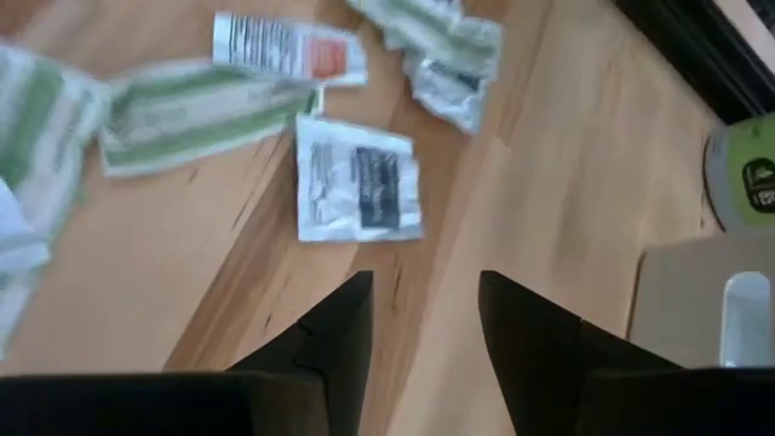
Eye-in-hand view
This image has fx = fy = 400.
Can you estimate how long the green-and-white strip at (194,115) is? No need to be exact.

Estimated 74 mm.

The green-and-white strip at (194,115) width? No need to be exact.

I'd put it at 34 mm.

